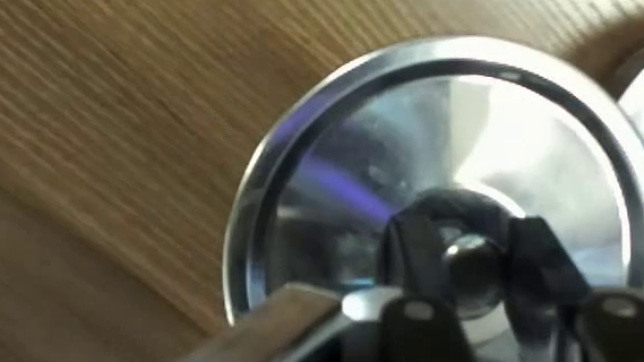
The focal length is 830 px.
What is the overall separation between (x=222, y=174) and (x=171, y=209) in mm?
21

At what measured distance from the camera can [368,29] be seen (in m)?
0.271

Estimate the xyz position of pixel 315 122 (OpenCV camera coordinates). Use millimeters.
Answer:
(-1, -13, 179)

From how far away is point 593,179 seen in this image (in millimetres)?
187

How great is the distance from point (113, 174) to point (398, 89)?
0.128 metres

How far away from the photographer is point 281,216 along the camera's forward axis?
18.3cm

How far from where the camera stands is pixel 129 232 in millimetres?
278

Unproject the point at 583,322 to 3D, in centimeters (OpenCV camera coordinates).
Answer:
(4.0, 2.2, 12.6)

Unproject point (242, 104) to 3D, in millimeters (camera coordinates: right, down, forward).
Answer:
(-26, -25, 272)

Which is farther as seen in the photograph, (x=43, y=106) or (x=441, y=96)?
(x=43, y=106)

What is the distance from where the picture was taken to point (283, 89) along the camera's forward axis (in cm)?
27.3

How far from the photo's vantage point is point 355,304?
0.131m

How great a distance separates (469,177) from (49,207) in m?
0.152

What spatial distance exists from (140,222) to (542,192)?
0.144 meters

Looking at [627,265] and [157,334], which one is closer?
[627,265]

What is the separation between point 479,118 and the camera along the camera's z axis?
0.182m

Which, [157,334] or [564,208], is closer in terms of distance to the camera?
[564,208]

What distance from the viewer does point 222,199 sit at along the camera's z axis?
0.279 m

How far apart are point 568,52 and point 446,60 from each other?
0.382 feet

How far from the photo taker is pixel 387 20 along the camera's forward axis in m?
0.271
